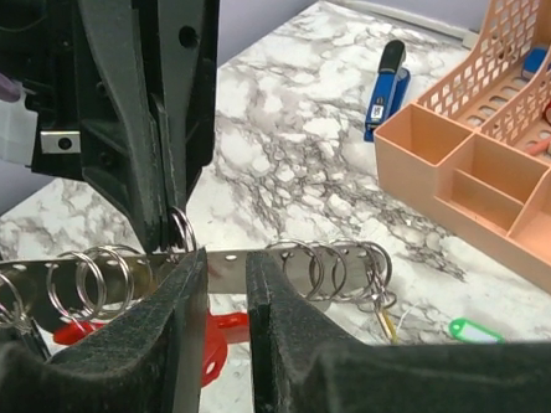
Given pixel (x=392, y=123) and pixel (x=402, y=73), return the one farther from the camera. Pixel (x=402, y=73).
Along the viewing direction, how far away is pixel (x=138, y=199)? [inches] 6.5 inches.
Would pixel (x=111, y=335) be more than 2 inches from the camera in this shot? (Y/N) Y.
